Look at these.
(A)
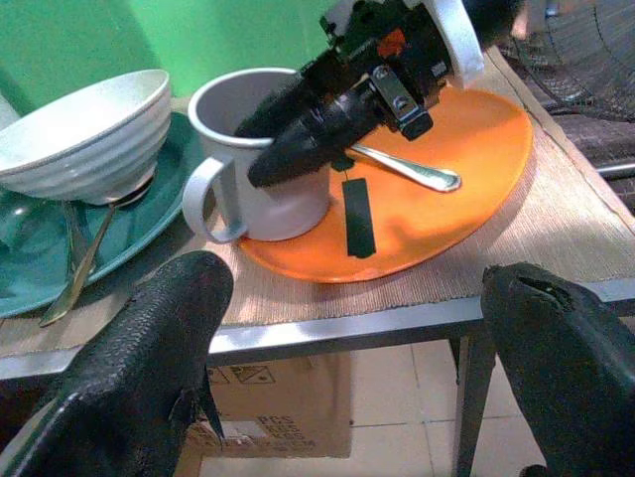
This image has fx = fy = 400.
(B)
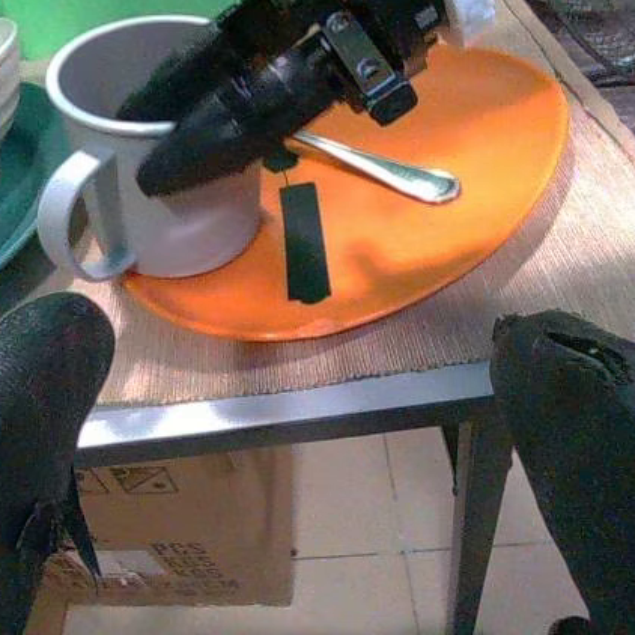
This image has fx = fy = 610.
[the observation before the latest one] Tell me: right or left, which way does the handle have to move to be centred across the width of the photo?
right
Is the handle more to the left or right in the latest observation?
left
